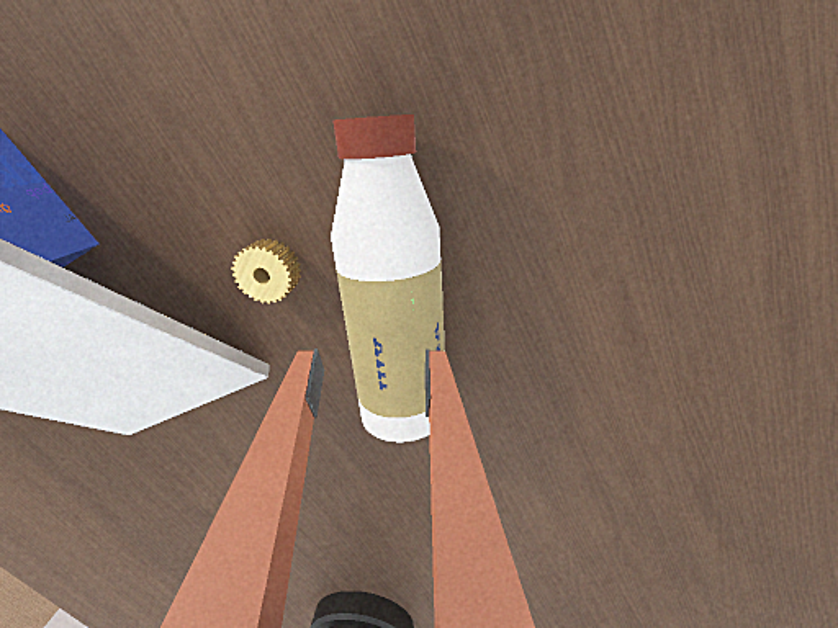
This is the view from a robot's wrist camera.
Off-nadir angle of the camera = 28 degrees
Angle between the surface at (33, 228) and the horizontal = 90 degrees
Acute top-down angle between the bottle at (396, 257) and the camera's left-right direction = 86 degrees
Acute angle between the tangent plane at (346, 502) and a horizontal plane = 0 degrees
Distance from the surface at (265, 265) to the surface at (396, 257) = 7.7 centimetres
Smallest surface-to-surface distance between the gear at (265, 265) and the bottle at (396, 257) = 2.9 centimetres
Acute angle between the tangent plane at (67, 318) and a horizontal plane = 32 degrees
